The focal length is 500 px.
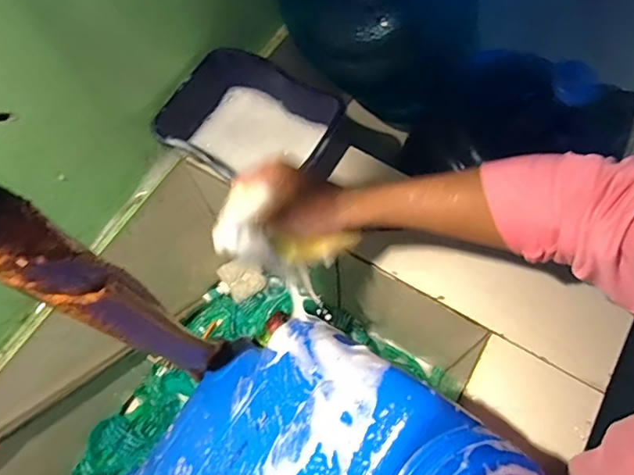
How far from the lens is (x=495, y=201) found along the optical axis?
403 mm

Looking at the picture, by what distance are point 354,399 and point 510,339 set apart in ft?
0.996

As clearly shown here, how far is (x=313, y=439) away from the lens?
0.355 m

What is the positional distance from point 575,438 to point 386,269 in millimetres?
284

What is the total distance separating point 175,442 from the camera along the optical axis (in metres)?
0.502

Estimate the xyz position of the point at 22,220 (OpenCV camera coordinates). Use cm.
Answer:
(-12.3, -0.7, 22.4)

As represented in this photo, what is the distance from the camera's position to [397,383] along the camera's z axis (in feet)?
1.154

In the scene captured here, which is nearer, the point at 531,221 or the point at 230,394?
the point at 531,221

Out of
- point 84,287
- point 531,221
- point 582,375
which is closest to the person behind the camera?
point 84,287

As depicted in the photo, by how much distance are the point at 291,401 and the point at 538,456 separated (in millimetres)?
312

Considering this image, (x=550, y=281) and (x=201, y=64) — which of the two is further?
(x=201, y=64)

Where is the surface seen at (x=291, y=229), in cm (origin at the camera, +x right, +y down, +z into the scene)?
(-2.2, -0.7, 44.6)

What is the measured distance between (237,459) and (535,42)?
1.284 meters

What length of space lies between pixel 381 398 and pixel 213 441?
18.0 centimetres

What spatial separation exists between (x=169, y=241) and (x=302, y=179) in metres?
0.489

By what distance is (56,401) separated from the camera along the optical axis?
2.366ft

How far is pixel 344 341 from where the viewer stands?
429 mm

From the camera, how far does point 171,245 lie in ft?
2.956

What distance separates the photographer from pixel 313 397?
0.380 m

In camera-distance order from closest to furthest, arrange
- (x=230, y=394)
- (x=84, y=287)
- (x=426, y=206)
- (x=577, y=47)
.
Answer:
(x=84, y=287)
(x=426, y=206)
(x=230, y=394)
(x=577, y=47)

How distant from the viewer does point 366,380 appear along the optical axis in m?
0.361

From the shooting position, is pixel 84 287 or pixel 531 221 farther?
pixel 531 221

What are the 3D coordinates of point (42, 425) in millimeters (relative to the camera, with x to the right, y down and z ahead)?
(-374, 258, 729)
